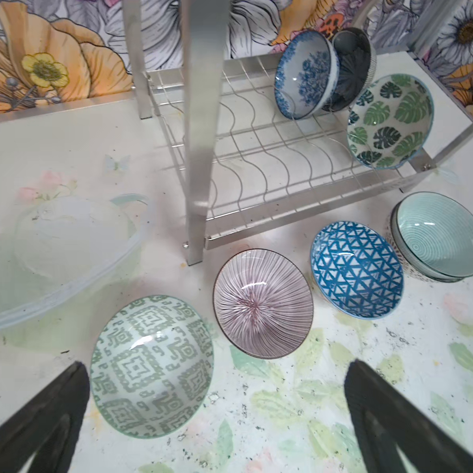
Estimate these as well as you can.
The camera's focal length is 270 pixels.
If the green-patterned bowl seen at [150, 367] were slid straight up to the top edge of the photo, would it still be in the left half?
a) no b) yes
b
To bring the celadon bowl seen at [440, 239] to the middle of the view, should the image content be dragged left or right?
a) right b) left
b
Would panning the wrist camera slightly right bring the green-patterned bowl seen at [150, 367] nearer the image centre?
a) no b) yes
a
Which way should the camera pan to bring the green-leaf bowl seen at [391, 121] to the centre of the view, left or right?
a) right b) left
a
